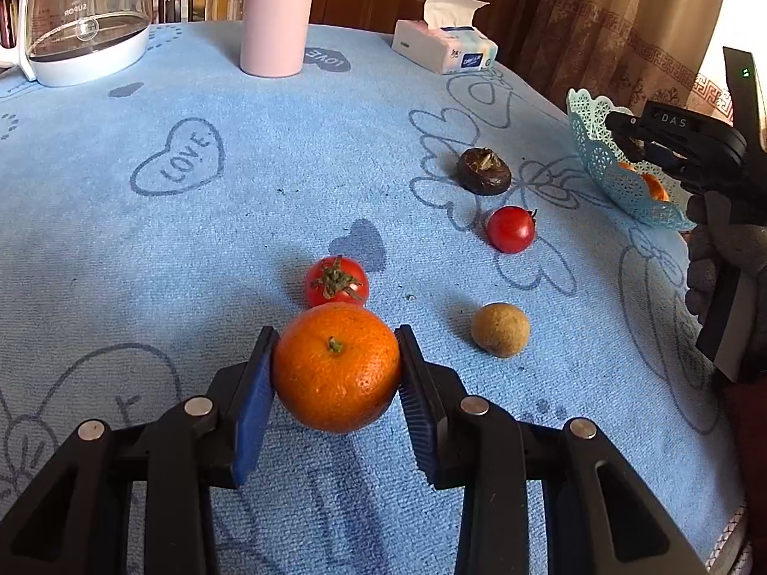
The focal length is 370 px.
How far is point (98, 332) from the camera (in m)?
0.131
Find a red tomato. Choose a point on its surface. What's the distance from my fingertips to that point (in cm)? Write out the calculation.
Where the fingertips would meet: pixel (335, 337), depth ≈ 13.1 cm
Red tomato: pixel (334, 279), depth ≈ 14.4 cm
Forward = object depth - fingertip depth = 14.4 - 13.1 = 1.3 cm
Right of the fingertips ≈ 0.0 cm
Down from the fingertips ≈ -2.0 cm
Straight-line distance = sqrt(forward^2 + right^2 + down^2) = sqrt(1.3^2 + 0.0^2 + (-2.0)^2) = 2.4 cm
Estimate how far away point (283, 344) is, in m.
0.101
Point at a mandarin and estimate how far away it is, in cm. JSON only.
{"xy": [334, 358], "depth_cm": 9.4}
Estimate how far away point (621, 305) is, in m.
0.195
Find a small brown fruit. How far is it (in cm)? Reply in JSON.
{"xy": [498, 328], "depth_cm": 14.8}
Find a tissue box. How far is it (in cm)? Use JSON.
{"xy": [455, 49], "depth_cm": 39.6}
